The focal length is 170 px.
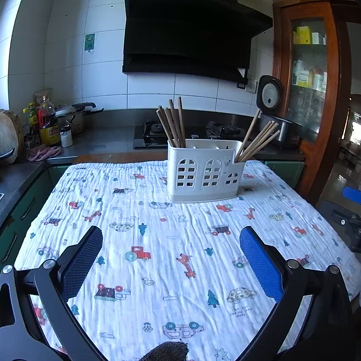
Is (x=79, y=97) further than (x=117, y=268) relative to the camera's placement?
Yes

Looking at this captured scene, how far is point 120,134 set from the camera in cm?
92.1

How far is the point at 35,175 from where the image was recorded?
0.526 m

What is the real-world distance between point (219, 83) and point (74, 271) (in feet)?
4.368

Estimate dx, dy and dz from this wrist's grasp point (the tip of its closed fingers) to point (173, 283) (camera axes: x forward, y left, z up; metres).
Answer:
(0.105, 0.001, -0.128)

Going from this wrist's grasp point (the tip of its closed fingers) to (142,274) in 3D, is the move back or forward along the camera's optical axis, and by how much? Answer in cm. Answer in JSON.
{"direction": "forward", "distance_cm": 11.3}

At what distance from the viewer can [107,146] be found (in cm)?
75.8

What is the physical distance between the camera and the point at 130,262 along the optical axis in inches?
10.23

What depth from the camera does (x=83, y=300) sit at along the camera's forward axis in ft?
0.590

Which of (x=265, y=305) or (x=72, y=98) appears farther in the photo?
(x=72, y=98)

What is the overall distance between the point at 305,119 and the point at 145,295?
1.412 meters

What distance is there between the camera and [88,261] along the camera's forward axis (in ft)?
0.268

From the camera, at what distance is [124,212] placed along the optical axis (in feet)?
1.214

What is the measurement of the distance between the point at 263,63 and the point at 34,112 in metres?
1.674

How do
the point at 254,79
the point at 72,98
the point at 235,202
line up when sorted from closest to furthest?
the point at 235,202
the point at 72,98
the point at 254,79

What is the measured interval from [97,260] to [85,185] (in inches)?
10.45

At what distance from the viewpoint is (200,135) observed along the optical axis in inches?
40.04

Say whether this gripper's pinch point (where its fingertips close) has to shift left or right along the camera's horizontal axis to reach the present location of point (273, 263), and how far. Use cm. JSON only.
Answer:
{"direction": "right", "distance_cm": 5.4}

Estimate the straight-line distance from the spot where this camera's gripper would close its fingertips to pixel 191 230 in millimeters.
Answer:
220

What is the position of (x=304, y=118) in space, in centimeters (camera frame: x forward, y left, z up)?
(99.2, -95.1, 46.8)

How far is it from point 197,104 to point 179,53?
40.4 centimetres

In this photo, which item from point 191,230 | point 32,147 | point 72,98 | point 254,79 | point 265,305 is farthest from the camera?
point 254,79

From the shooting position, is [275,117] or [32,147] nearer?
[32,147]

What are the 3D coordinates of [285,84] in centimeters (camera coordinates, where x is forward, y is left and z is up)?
(103.4, -86.0, 76.5)

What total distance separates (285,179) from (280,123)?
1.188 ft

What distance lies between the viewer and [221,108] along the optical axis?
121.1cm

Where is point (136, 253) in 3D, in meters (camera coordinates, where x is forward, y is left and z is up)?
(0.279, 0.077, -0.129)
